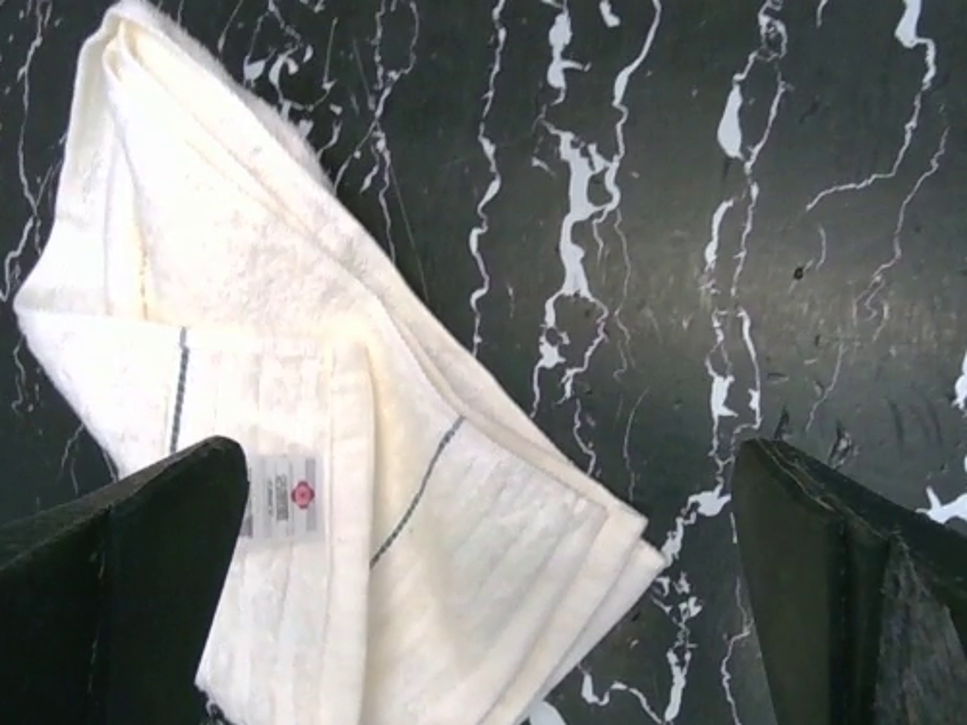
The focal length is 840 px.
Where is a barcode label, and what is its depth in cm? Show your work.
Location: (283, 503)
Edges: (283, 455), (283, 540)
Span in pixels = 540 - 455 = 85 px
Actual span ≈ 3.0 cm
Distance from the camera = focal length × actual span / span in pixels = 840 × 3.0 / 85 = 29.6 cm
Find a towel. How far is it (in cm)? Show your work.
Location: (443, 563)
Edges: (56, 193), (525, 718)
Span in pixels = √((525 - 56)² + (718 - 193)²) = 704 px
Actual span ≈ 27.5 cm
Distance from the camera = focal length × actual span / span in pixels = 840 × 27.5 / 704 = 32.8 cm
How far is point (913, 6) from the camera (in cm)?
30.1
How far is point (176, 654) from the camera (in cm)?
11.7
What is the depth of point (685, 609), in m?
0.310
